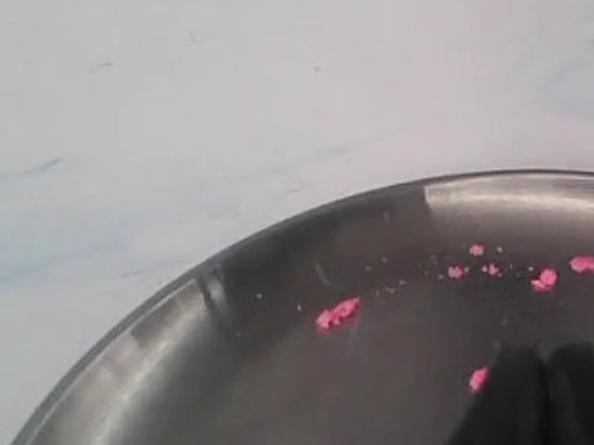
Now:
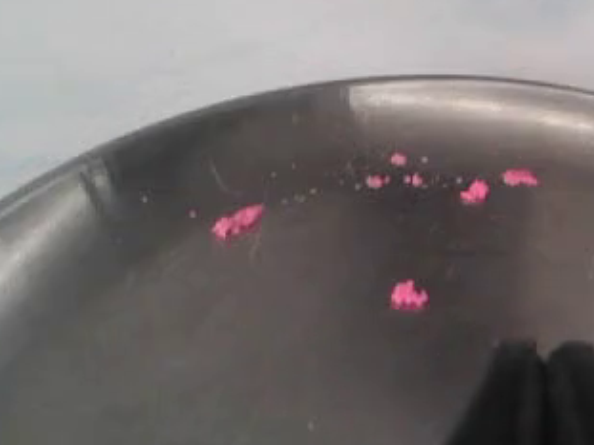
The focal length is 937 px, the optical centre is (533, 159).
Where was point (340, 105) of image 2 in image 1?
[422, 203]
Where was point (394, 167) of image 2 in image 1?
[473, 257]
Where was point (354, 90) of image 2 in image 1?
[433, 189]
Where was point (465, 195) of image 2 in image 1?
[536, 283]
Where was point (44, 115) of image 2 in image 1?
[173, 219]
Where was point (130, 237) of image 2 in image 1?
[247, 332]
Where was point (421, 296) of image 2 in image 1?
hidden
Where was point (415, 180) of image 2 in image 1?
[491, 269]
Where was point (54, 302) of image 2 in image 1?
[185, 393]
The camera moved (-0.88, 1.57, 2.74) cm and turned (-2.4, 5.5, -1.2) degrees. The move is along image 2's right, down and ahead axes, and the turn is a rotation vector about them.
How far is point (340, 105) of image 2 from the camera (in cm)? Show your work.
In image 1: (422, 203)
Lens distortion: small
With the camera's turn undone = (422, 203) rotated by (2.4, -5.5, 1.2) degrees = (329, 161)
Shift in y = 161 - 105 = 56 px
Pixels from centre = 161 - 159 = 2 px
Depth = (focal length * move down - pixels from centre * move ahead) / shift = (937 * 1.57 - 2 * 2.74) / 56 = (1471.09 - 5.48) / 56 = 1465.61 / 56 = 26.2 cm
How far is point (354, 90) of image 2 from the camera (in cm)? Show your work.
In image 1: (433, 189)
Lens distortion: small
With the camera's turn undone = (433, 189) rotated by (2.4, -5.5, 1.2) degrees = (341, 147)
Shift in y = 147 - 90 = 57 px
Pixels from centre = 147 - 159 = -12 px
Depth = (focal length * move down - pixels from centre * move ahead) / shift = (937 * 1.57 - (-12) * 2.74) / 57 = (1471.09 - (-32.88)) / 57 = 1503.97 / 57 = 26.4 cm
